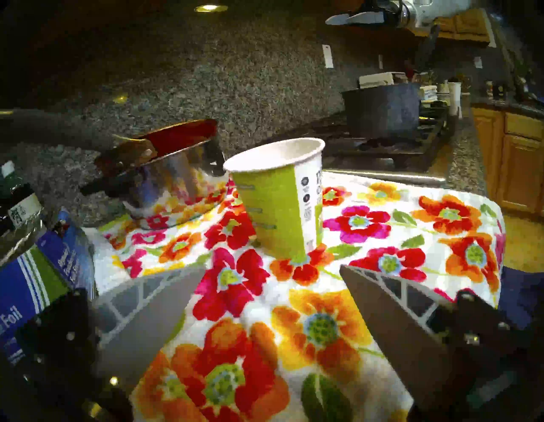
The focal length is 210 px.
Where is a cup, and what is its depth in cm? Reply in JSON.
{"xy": [276, 176], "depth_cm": 14.7}
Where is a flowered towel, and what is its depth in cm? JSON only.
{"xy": [272, 342], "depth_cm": 12.2}
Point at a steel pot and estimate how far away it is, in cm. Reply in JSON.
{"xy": [167, 191], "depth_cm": 27.6}
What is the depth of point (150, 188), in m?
0.266
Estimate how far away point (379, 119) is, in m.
0.357
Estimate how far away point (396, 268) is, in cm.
14.9
